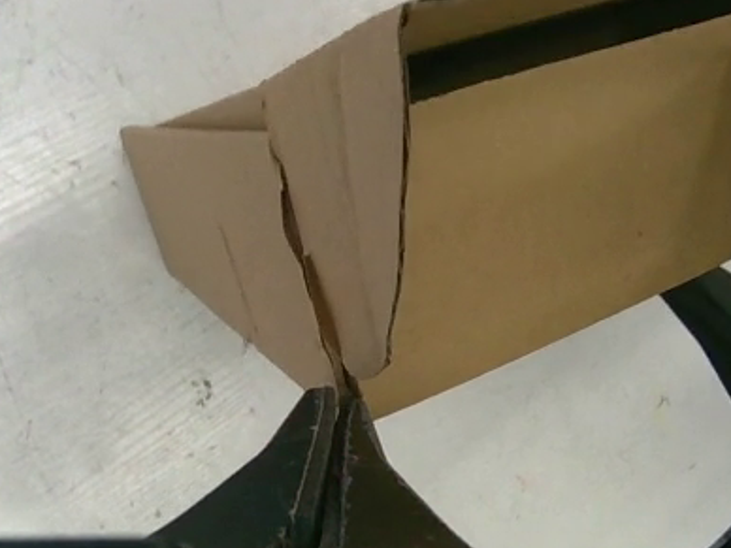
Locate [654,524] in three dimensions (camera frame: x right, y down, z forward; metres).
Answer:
(0.171, 0.148, 0.427)

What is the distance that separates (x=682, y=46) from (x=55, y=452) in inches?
10.36

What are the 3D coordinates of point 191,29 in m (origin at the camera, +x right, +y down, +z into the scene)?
(-0.071, -0.099, 0.308)

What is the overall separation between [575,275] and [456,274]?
0.032 m

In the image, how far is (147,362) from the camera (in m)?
0.306

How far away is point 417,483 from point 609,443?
12.1cm

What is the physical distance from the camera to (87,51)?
0.292 meters

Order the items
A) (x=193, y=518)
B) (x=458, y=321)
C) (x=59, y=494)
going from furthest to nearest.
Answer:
(x=59, y=494) > (x=458, y=321) > (x=193, y=518)

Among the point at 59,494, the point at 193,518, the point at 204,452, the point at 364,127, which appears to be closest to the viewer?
the point at 193,518

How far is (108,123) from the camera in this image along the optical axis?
0.296 metres

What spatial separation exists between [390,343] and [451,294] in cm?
1.8

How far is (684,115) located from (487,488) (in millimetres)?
246

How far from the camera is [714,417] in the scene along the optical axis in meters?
0.441

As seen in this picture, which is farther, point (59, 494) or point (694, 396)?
point (694, 396)

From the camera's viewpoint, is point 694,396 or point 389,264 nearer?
point 389,264

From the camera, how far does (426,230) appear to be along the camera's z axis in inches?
5.98

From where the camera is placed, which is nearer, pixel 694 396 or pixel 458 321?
pixel 458 321

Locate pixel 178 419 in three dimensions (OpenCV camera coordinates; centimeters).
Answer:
(-8.0, 6.2, 31.3)

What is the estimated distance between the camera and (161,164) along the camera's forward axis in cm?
25.3

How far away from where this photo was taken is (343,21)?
1.093ft

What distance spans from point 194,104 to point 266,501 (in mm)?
248

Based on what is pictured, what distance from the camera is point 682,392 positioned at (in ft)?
1.408

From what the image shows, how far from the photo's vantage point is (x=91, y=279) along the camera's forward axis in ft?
0.972
